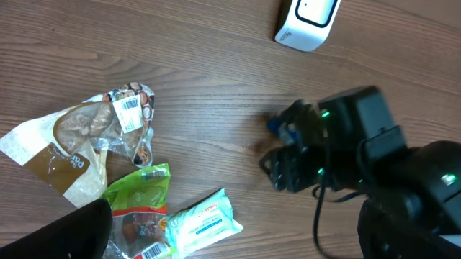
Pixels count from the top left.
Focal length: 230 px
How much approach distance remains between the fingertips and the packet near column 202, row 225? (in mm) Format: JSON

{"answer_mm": 218}

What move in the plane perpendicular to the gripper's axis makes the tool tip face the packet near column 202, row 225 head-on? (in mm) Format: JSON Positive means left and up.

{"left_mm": 49, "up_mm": -252}

